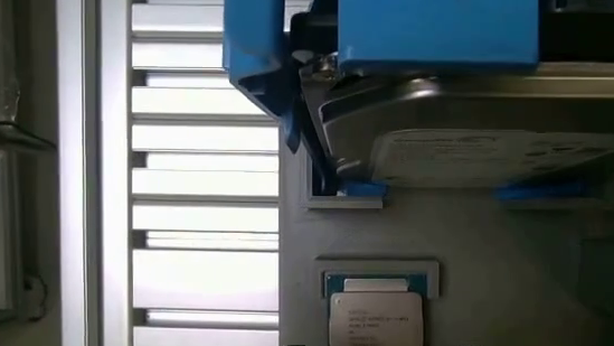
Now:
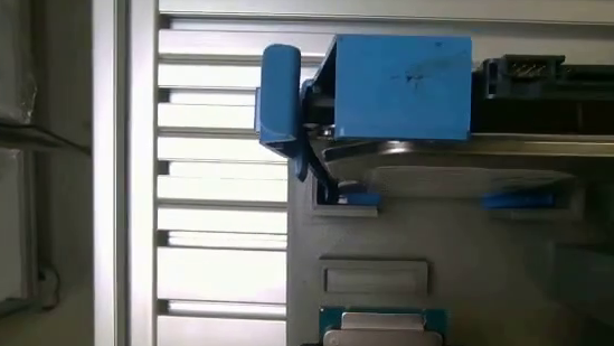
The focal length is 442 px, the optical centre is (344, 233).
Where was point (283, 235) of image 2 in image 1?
[274, 234]
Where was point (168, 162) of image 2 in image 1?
[145, 154]
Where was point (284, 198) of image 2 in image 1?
[275, 192]
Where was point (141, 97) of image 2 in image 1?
[113, 82]
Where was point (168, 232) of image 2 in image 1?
[145, 232]
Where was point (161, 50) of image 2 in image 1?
[135, 27]
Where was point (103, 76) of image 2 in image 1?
[70, 57]
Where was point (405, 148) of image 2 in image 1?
[432, 90]
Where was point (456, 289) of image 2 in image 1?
[471, 291]
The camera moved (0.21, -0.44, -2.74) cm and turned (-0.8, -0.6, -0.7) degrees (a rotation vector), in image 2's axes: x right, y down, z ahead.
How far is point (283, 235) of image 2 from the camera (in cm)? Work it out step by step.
Match in image 1: (274, 234)
Lens distortion: small
Without the rotation = (274, 234) rotated by (0.8, 0.6, 0.7) degrees = (279, 227)
Shift in y = 227 − 235 = -8 px, too small to triangulate
Depth ≈ 24.8 cm
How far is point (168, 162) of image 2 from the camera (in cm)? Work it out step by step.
Match in image 1: (145, 154)
Lens distortion: small
Without the rotation = (145, 154) rotated by (0.8, 0.6, 0.7) degrees = (151, 146)
Shift in x = 151 − 168 = -17 px
Pixels from centre = 151 − 344 = -193 px
Depth = (focal length × move right − pixels from centre × move ahead) / shift = (442 × 0.21 − (-193) × (-2.74)) / (-17) = (92.82 − 528.82) / (-17) = -436 / (-17) = 25.6 cm
